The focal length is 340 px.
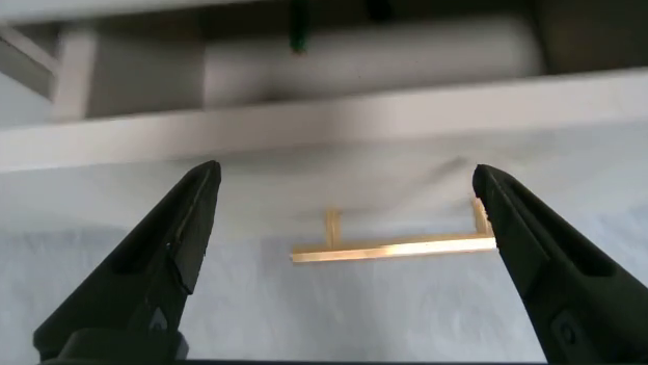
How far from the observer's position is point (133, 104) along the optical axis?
0.208 metres

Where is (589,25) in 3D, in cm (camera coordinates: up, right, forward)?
(10.7, 18.1, 22.9)

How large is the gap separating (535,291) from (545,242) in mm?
15

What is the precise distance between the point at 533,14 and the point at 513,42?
2.6 centimetres

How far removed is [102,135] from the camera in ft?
0.443

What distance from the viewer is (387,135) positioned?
0.123 m

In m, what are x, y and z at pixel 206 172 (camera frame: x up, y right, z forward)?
(0.003, -0.039, 0.113)

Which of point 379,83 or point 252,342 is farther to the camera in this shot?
point 252,342

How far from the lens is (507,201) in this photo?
0.105m

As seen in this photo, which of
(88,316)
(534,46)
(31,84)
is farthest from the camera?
(534,46)

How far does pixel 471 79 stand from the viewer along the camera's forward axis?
0.317 meters

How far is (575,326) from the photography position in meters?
0.076

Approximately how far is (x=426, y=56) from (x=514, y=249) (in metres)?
0.266

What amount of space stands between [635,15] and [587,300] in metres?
0.207

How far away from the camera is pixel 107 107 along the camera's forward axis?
7.30 inches

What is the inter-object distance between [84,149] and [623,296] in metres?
0.176

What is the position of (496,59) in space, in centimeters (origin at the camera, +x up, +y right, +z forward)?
(11.3, 16.0, 31.1)

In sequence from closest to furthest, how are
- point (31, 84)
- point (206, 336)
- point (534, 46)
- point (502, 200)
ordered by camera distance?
1. point (502, 200)
2. point (31, 84)
3. point (534, 46)
4. point (206, 336)

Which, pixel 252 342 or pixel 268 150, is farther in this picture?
pixel 252 342

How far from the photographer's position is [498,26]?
31.3cm

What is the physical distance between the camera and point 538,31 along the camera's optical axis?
293 millimetres

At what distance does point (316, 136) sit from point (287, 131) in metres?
0.011

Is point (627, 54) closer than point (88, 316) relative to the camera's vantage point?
No
